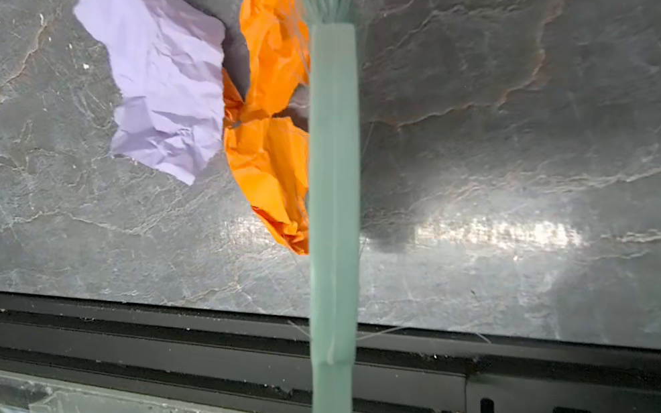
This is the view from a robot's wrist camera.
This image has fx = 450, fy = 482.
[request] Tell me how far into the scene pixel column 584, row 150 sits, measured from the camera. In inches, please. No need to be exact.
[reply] Close to 7 in.
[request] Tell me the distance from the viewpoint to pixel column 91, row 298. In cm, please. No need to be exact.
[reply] Pixel column 91, row 298 sits about 29 cm away.
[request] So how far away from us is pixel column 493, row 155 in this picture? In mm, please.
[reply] Roughly 187 mm.
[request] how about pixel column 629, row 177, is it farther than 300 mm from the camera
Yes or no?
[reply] No.
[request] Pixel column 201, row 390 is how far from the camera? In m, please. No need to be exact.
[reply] Looks like 0.28 m.
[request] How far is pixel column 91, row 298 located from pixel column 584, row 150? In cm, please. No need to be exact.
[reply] I get 29 cm.
